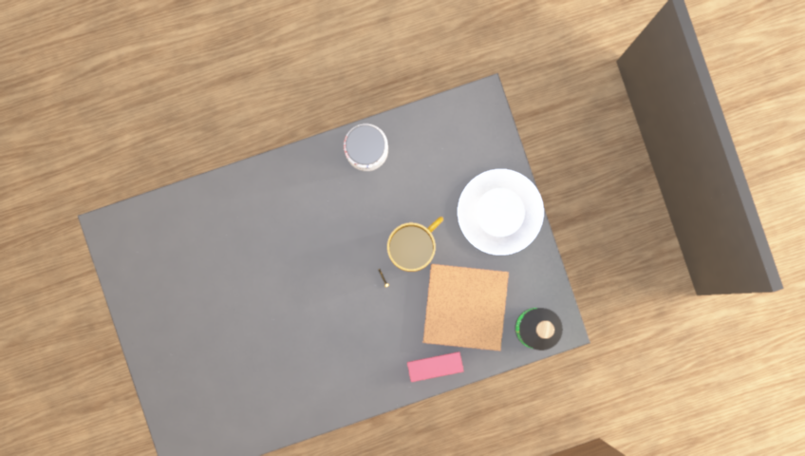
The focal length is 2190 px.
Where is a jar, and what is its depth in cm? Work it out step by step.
Position in the image: (365, 147)
Opposite edges: (365, 124), (365, 170)
Span in pixels = 170 - 124 = 46 px
True span ≈ 8.3 cm
Depth = focal length * true span / span in pixels = 2190 * 8.3 / 46 = 395.2 cm
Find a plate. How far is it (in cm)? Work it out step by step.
Position in the image: (500, 212)
Opposite edges: (500, 169), (500, 254)
Span in pixels = 254 - 169 = 85 px
True span ≈ 15.7 cm
Depth = focal length * true span / span in pixels = 2190 * 15.7 / 85 = 404.5 cm
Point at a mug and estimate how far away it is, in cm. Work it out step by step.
Position in the image: (412, 245)
Opposite edges: (390, 235), (435, 247)
Span in pixels = sqrt((435 - 390)^2 + (247 - 235)^2) = 47 px
True span ≈ 8.7 cm
Depth = focal length * true span / span in pixels = 2190 * 8.7 / 47 = 405.4 cm
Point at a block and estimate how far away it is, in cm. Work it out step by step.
Position in the image: (435, 367)
Opposite edges: (410, 371), (461, 361)
Span in pixels = sqrt((461 - 410)^2 + (371 - 361)^2) = 52 px
True span ≈ 9.7 cm
Depth = focal length * true span / span in pixels = 2190 * 9.7 / 52 = 408.5 cm
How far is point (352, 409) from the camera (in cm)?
408.1
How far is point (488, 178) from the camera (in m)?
4.084
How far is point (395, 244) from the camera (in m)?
4.089
